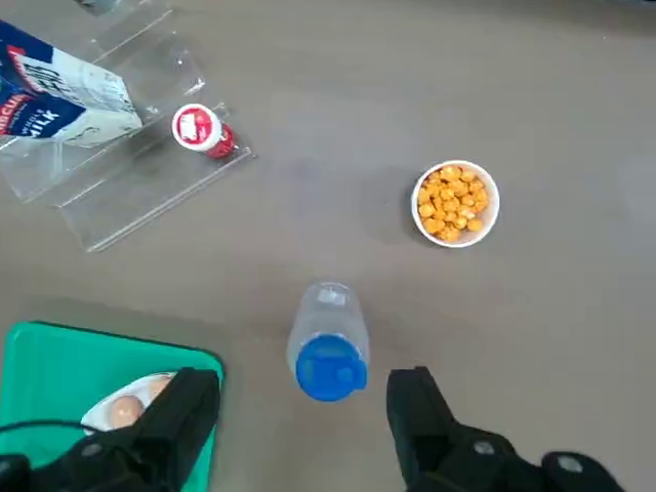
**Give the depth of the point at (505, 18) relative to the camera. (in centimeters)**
56.7

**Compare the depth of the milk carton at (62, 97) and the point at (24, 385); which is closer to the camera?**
milk carton at (62, 97)

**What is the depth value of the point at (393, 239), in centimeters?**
60.6

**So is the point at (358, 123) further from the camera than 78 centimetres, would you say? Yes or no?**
no

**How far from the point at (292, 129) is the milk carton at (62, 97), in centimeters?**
29.5

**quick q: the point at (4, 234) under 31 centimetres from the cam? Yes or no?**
no

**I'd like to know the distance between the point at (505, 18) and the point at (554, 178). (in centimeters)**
24.3

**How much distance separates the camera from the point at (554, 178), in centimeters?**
59.4

